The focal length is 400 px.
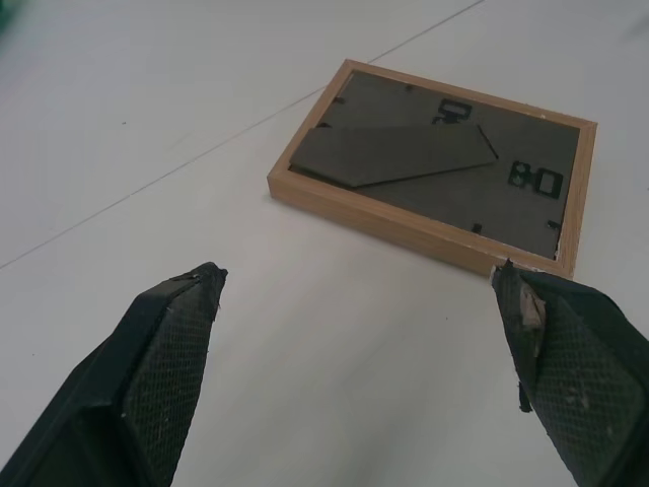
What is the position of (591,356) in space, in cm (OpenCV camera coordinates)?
(4.4, 1.8, 6.5)

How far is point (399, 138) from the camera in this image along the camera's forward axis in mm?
235

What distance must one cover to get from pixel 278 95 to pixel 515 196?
0.179 meters

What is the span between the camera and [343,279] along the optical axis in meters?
0.217

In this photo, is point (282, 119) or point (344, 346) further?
point (282, 119)

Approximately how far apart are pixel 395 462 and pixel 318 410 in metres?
0.039

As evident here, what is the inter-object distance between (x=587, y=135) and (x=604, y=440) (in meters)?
0.225

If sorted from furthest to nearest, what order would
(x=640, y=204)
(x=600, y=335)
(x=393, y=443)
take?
(x=640, y=204), (x=393, y=443), (x=600, y=335)

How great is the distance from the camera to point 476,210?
0.689ft

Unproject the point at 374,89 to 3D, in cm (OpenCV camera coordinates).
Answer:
(3.3, -10.1, 25.9)

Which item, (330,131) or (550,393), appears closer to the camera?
(550,393)

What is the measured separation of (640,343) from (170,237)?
0.223 m

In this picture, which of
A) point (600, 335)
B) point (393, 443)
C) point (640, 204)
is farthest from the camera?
point (640, 204)

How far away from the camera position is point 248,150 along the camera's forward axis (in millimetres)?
267

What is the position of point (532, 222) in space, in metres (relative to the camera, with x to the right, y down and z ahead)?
(0.108, -0.012, 0.206)

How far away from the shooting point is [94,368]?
0.061 m

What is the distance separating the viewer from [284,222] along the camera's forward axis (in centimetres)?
23.7

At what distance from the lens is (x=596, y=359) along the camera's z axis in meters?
0.064

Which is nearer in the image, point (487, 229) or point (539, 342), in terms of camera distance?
point (539, 342)

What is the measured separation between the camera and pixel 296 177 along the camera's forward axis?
227mm

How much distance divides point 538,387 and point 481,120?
0.199 m

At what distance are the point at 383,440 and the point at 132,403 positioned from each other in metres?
0.142

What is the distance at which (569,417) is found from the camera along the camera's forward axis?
2.80 inches
